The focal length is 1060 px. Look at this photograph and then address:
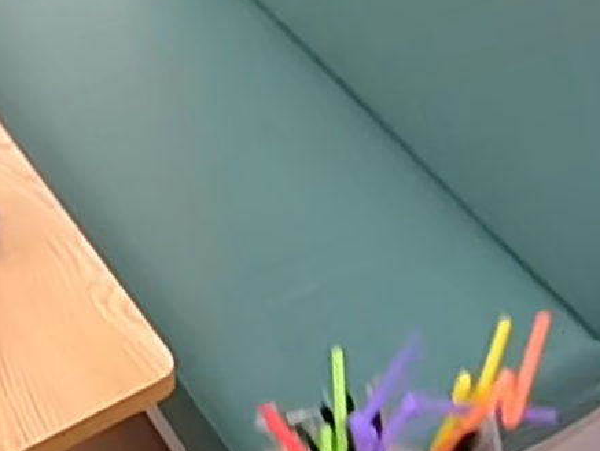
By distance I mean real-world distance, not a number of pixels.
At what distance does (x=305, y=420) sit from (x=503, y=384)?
10.1 cm

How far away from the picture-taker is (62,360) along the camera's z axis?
3.224 ft

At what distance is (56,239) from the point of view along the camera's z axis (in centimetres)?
108.1

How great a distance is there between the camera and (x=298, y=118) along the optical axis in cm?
153.9

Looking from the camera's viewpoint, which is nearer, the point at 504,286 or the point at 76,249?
the point at 76,249

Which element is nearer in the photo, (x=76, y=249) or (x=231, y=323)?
(x=76, y=249)

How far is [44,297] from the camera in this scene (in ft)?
3.394

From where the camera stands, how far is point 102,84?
5.575 ft

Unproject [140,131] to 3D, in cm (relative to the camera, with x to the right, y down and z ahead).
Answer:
(-24.3, -14.3, 162.1)

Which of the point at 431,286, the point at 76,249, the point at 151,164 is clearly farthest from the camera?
the point at 151,164

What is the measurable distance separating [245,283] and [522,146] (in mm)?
404

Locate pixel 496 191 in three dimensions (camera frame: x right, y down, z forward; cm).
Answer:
(23.9, -3.9, 135.5)

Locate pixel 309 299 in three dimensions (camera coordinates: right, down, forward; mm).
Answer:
(12, 98, 1412)

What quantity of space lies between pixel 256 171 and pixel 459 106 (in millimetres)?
324

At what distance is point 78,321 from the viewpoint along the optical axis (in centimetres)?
101.2

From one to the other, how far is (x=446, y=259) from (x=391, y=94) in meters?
0.234

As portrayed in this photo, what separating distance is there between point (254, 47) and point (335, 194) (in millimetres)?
341

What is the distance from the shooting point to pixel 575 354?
4.778 feet

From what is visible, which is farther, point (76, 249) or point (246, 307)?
point (246, 307)

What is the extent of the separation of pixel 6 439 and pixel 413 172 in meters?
0.724

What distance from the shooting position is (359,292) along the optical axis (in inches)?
55.02

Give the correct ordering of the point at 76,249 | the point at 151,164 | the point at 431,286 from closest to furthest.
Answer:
the point at 76,249, the point at 431,286, the point at 151,164

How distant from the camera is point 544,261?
137.5cm
